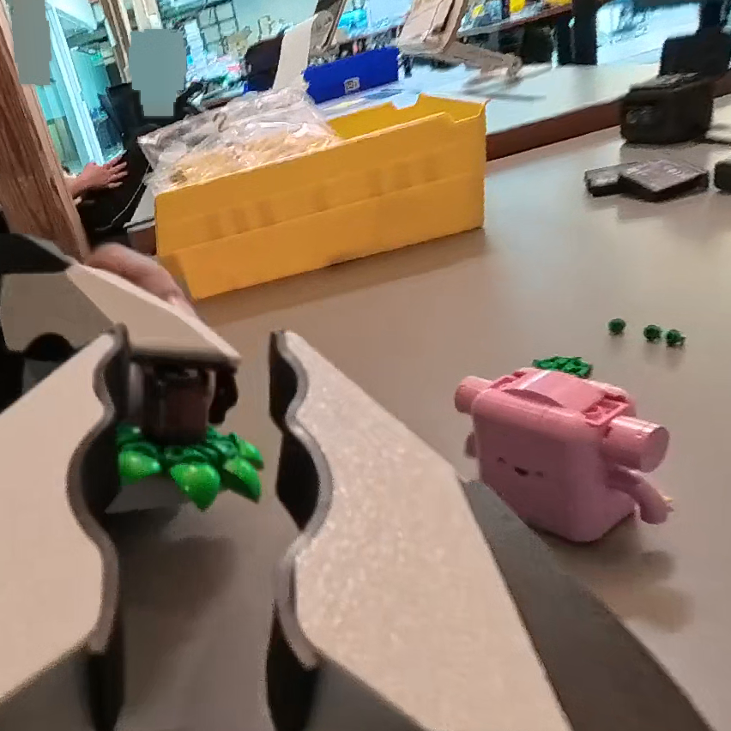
quick check: the point at (730,557) or the point at (679,32) closer to cam?
=> point at (730,557)
Let me check the distance from the point at (679,32) to the point at (139,563). In centimeters, please.
=> 603.2
Is the point at (33,412) more in the foreground than the point at (170,568)? Return a boolean.
=> true
The point at (139,563) is further than the point at (33,470) by how much? In centimeters, please.
=> 20.1
How much distance lies between the point at (33,412) and the point at (170,568), point to point? In centimeters, please.
=> 20.4
depth from camera for the point at (612,404)
In centimeters, please.
=> 26.0
